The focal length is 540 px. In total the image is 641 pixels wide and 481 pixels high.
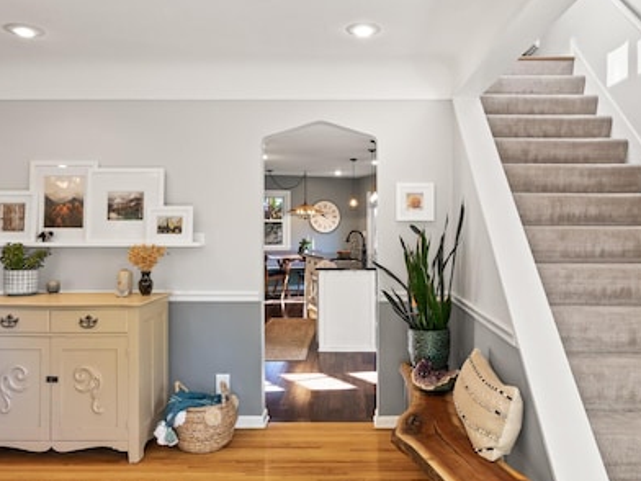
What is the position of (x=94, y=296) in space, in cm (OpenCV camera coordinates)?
(-144, 36, 328)

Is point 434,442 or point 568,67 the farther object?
point 568,67

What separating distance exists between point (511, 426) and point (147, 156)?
8.71ft

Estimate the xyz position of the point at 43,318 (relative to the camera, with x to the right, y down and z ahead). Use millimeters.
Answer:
(-1596, 449, 2940)

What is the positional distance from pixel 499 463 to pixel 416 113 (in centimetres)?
229

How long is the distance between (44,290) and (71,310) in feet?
2.28

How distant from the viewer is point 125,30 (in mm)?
2871

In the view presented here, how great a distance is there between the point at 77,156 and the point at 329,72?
180 cm

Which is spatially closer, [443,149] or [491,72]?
[491,72]

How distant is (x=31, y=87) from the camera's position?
342 centimetres

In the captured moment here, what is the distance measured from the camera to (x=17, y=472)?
2833 mm

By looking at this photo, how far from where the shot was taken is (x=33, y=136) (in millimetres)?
3454

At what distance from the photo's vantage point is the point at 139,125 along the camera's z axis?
3542 millimetres

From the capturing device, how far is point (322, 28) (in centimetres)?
299

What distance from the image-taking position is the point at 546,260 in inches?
116

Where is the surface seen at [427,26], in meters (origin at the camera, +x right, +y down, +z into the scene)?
(0.57, -1.16, 3.02)

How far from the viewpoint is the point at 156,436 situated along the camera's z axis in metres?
3.21

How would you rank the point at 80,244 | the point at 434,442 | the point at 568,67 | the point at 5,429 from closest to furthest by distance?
the point at 434,442, the point at 5,429, the point at 80,244, the point at 568,67

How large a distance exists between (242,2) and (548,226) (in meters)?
1.99

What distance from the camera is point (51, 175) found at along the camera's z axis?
11.4 feet

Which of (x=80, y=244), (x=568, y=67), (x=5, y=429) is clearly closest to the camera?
(x=5, y=429)

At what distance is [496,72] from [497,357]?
4.73 ft

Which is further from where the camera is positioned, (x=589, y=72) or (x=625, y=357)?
(x=589, y=72)
